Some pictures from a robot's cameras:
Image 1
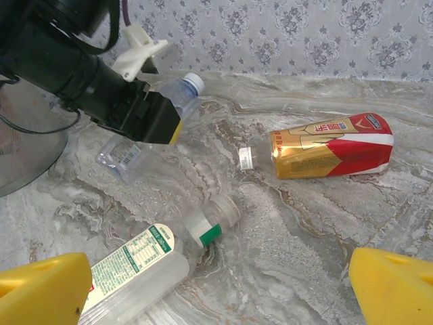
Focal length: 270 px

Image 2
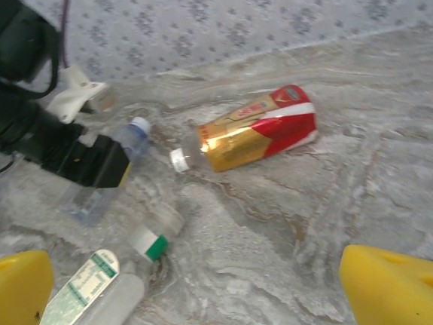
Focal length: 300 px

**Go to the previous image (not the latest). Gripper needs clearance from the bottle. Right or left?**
Left.

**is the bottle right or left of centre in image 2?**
Left.

